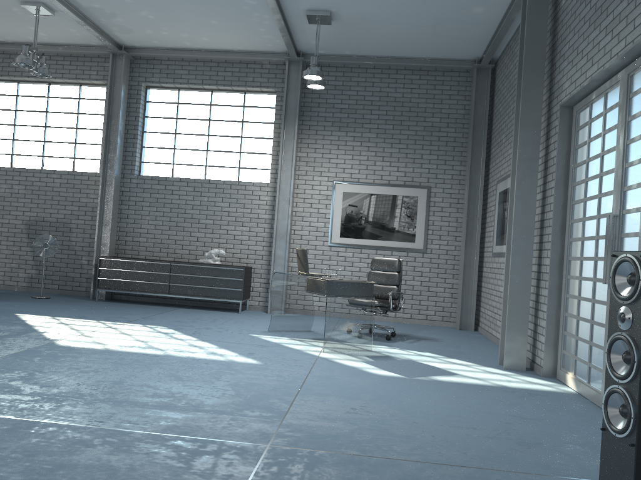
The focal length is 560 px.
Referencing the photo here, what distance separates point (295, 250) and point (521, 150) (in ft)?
13.7

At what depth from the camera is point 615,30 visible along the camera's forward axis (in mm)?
3953

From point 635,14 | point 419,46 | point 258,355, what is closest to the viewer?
point 635,14

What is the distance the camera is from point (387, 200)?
8.49 metres

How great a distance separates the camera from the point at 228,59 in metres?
8.63

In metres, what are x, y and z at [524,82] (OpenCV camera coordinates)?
(1.95, -1.51, 5.32)

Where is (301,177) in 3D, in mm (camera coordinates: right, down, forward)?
(-298, -971, 8652)

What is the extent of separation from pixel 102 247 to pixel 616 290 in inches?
326

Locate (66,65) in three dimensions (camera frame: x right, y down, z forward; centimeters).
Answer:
(-416, -285, 908)

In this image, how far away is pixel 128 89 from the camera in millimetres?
8860

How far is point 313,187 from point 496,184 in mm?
2709

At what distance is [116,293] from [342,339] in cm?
483

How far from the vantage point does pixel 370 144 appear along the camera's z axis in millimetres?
8567

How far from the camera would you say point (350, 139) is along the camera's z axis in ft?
28.2

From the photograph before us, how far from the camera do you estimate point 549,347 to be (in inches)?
198

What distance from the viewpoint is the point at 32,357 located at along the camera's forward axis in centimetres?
433

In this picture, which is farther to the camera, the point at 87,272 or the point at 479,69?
the point at 87,272

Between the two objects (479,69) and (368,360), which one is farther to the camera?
(479,69)

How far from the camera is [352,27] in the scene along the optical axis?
7391 mm

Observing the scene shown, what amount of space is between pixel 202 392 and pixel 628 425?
8.94 ft

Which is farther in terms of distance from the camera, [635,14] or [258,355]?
[258,355]

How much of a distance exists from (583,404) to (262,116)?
648 centimetres

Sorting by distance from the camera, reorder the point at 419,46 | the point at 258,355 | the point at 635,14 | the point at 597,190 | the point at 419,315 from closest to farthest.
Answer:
1. the point at 635,14
2. the point at 597,190
3. the point at 258,355
4. the point at 419,46
5. the point at 419,315
